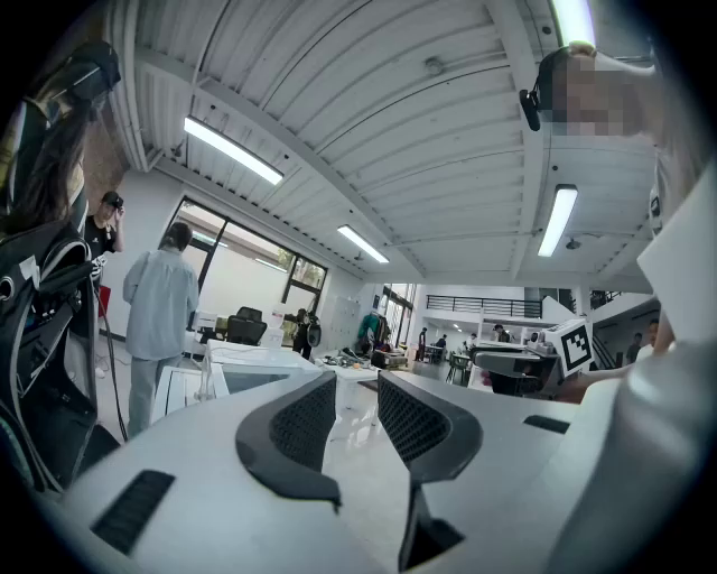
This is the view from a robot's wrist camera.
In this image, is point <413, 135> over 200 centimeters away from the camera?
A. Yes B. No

B

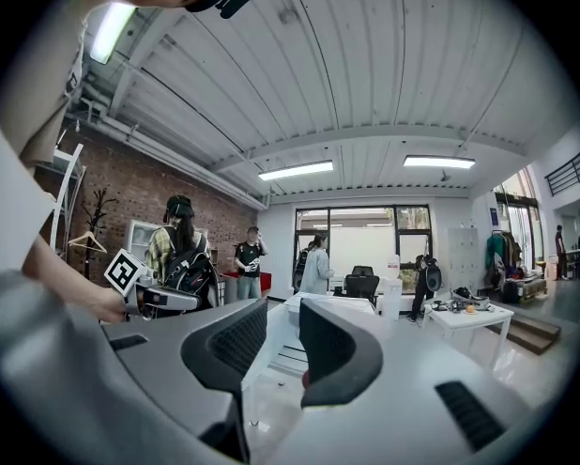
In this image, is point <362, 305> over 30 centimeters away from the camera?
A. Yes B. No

A

